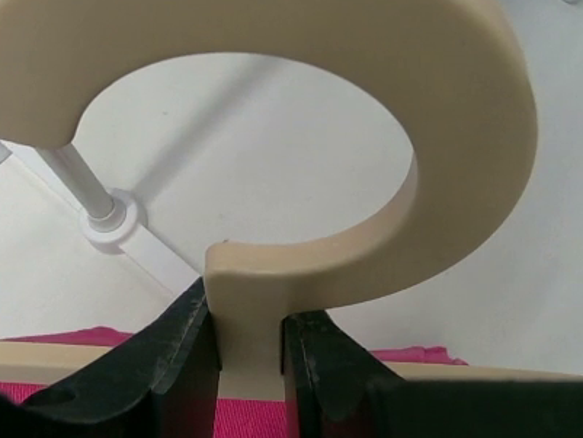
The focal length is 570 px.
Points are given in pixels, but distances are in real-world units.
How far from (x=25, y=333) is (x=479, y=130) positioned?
52.4 centimetres

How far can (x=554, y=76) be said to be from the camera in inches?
22.64

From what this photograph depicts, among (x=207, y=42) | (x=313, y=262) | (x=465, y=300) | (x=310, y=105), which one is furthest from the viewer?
(x=310, y=105)

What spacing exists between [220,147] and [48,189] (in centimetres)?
17.8

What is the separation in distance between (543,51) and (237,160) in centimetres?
33.2

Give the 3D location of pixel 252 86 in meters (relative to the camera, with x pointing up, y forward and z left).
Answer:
(0.138, 0.594, 0.041)

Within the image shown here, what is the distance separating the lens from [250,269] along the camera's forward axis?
111mm

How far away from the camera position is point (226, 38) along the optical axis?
70 millimetres

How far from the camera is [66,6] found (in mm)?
67

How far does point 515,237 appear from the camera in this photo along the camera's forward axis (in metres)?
0.517

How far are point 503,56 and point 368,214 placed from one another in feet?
1.530

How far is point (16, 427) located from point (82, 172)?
1.412 ft

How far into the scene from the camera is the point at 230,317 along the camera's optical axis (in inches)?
4.84

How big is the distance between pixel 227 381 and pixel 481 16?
0.364ft

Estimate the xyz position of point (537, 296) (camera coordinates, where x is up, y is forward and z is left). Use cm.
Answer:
(-6.7, 49.6, -21.3)

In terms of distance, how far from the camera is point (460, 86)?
2.88 inches

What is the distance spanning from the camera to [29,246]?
1.786ft

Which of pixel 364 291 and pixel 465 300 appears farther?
pixel 465 300

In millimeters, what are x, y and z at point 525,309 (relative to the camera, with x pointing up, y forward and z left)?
(-78, 493, -202)

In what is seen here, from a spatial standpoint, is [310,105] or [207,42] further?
[310,105]

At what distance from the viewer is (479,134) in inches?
3.13

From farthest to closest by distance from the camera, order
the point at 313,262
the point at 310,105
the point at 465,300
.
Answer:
the point at 310,105 > the point at 465,300 > the point at 313,262
